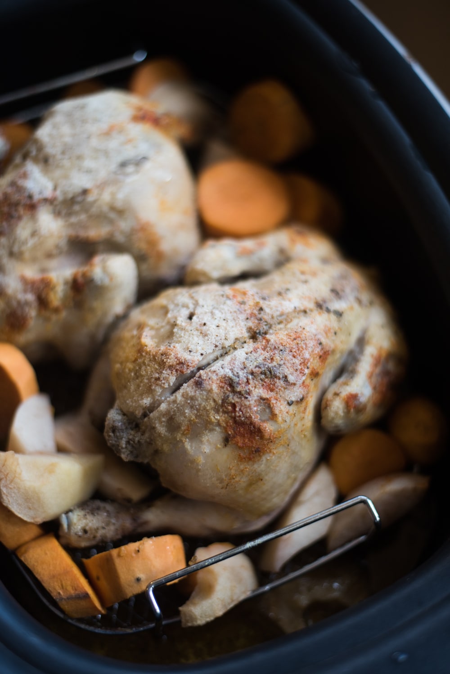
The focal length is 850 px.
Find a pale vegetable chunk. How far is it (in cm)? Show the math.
Position in the image: (298, 511)
Edges: (270, 570), (330, 472)
Size in pixels = √((330 − 270)² + (570 − 472)²) = 115 px
Physical size ≈ 6.2 cm
Distance from the camera = focal length × physical size ÷ size in pixels = 850 × 6.2 ÷ 115 = 45.8 cm
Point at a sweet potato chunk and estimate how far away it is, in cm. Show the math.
Position in the image: (134, 567)
Edges: (92, 583), (184, 546)
Size in pixels = √((184 − 92)² + (583 − 546)²) = 99 px
Physical size ≈ 4.9 cm
Distance from the camera = focal length × physical size ÷ size in pixels = 850 × 4.9 ÷ 99 = 42.1 cm
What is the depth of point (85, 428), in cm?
46.5
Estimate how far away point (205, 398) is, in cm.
40.9
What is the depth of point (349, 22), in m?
0.501
